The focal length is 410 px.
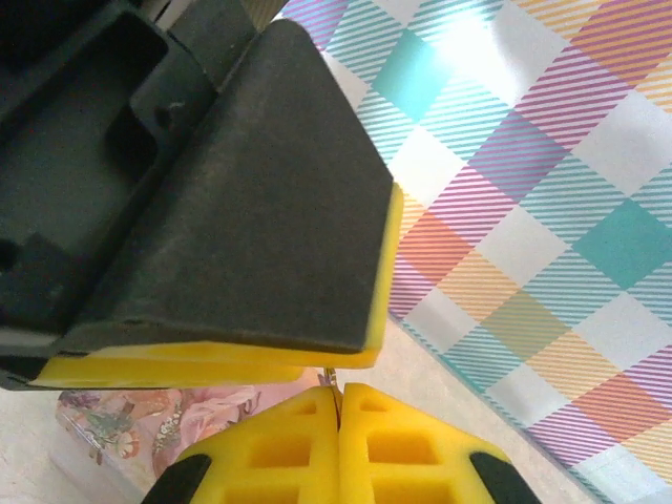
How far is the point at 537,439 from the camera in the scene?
66.3cm

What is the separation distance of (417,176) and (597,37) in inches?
10.32

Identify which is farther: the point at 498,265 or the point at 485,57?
the point at 498,265

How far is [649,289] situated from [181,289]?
2.100 ft

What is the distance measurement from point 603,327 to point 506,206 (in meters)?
0.213

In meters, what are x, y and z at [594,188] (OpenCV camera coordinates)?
(0.330, -0.081, 0.512)

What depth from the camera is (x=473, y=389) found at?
26.73 inches

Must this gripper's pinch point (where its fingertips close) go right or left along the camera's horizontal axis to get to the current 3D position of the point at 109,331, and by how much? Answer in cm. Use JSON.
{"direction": "left", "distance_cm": 2.6}

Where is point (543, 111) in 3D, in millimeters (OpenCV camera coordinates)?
(264, -176, 508)

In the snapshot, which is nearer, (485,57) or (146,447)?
(146,447)

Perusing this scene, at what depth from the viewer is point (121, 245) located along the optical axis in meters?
0.049

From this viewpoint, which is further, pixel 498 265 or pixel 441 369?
pixel 441 369

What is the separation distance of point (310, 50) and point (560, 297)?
608 millimetres

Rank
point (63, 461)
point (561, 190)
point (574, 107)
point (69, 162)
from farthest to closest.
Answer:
1. point (561, 190)
2. point (574, 107)
3. point (63, 461)
4. point (69, 162)

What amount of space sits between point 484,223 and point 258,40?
1.863 ft

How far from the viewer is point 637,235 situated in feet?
1.667

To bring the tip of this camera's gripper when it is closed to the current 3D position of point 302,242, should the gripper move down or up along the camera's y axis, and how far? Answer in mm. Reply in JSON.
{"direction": "up", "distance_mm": 37}

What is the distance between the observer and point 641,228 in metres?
0.504

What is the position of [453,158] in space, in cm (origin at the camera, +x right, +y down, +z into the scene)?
(17.0, -13.3, 57.5)

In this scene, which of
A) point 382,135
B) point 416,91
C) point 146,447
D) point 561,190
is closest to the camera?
point 146,447

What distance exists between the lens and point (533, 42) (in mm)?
489

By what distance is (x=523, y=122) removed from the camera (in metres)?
0.522

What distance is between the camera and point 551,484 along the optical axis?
588mm

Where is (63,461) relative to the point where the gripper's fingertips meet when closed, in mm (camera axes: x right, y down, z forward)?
(-213, 130, 231)

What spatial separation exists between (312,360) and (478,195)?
1.841 ft

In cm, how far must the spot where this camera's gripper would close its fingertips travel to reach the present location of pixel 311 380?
31.5

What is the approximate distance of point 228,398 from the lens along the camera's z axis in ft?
1.113
